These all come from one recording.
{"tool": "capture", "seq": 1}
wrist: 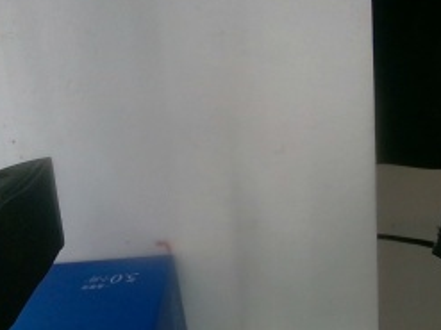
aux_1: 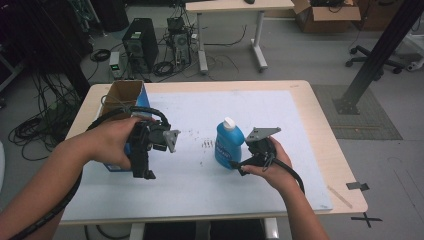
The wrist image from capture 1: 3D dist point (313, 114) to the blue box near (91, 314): 0.17 meters.
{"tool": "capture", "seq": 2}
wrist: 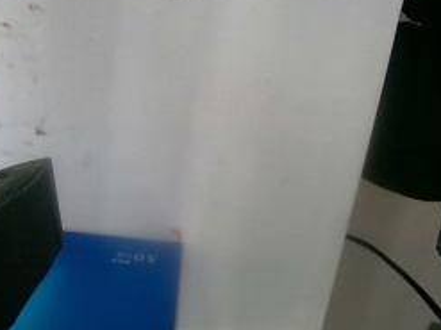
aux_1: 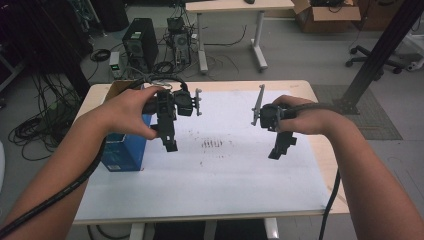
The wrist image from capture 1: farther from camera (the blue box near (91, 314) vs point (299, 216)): Point (299, 216).
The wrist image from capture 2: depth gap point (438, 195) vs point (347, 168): 0.15 meters.
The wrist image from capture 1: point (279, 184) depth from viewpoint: 0.26 meters.
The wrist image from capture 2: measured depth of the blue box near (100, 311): 0.24 meters.
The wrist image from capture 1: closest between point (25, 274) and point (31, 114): Point (25, 274).
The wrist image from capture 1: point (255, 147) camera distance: 0.25 meters.
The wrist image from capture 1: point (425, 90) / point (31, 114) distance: 0.33 meters.
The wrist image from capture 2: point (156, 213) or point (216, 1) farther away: Point (156, 213).
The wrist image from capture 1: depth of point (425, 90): 0.36 meters.
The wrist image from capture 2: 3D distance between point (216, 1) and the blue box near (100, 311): 0.22 meters.
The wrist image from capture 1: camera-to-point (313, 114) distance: 0.24 meters.
